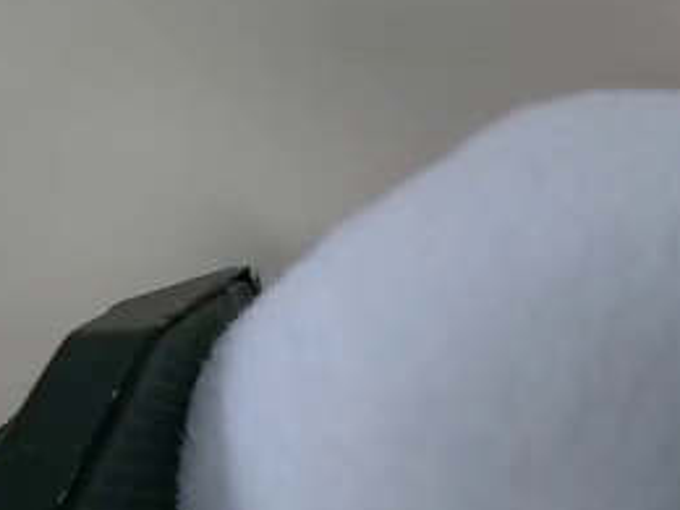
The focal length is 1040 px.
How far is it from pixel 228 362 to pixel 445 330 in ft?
0.063

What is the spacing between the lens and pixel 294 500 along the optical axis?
0.232 ft

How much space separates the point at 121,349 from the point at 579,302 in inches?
1.31

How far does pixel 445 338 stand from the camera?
0.227 ft

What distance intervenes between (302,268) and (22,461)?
2.5 centimetres

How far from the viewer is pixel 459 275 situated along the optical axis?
0.071 meters

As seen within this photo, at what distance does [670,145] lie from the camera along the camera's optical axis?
0.074 m

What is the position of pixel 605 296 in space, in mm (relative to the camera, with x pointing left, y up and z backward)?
(-18, -3, -68)

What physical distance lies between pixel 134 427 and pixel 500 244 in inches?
1.09

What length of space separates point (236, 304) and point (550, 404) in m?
0.038

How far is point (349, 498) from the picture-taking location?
69 mm

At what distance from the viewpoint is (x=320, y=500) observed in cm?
7.0

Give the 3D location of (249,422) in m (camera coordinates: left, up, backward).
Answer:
(0.006, -0.012, -0.075)

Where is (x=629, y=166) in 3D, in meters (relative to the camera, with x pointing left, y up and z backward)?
(-0.021, 0.006, -0.073)

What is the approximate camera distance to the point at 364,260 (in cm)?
7.7

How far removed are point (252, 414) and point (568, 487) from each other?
23 millimetres

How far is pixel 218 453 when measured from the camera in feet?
0.249

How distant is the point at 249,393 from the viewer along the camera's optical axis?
76 mm
